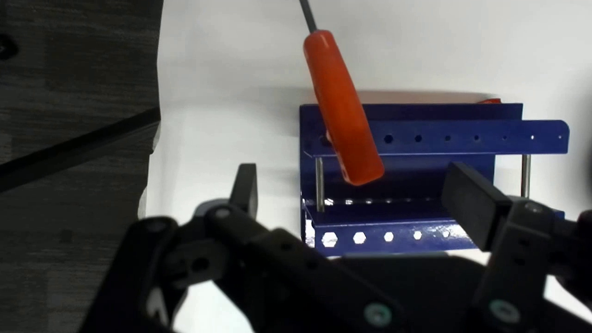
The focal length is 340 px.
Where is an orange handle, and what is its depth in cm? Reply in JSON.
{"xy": [340, 105], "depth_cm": 18.0}
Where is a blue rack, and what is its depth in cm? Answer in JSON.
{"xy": [383, 216], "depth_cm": 27.1}
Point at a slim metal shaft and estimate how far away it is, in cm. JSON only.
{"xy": [319, 178], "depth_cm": 27.7}
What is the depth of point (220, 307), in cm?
31.9
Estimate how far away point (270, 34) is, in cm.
30.9
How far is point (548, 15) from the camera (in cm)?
32.5
